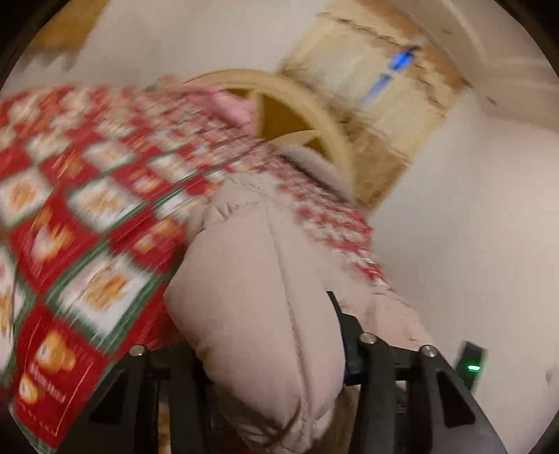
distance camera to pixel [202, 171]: 45 centimeters
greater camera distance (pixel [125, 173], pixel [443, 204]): Pixel [443, 204]
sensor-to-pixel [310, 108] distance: 148 centimeters
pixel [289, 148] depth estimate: 135 centimeters
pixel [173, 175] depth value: 36 centimeters
